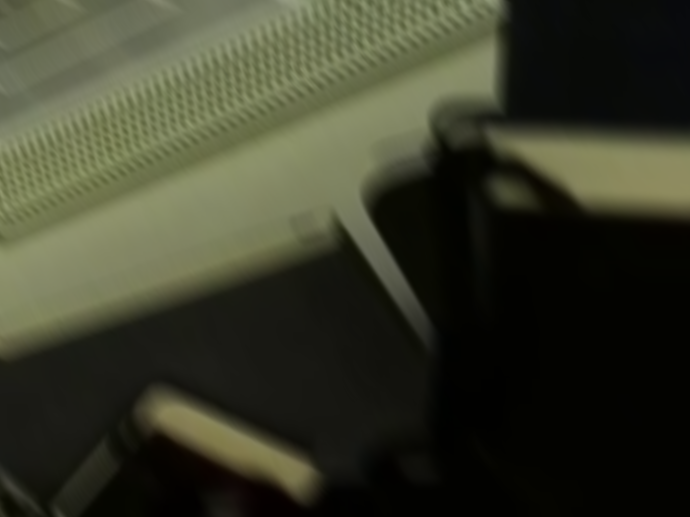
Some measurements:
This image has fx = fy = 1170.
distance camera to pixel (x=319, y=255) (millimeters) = 308
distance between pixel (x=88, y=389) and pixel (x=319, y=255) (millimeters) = 88
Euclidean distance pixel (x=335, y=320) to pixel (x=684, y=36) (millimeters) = 138
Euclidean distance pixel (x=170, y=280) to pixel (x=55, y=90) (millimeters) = 266
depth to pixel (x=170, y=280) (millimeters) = 325
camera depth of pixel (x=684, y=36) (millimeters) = 216
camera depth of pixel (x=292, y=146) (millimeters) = 514
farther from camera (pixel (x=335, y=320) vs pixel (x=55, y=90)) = pixel (x=55, y=90)
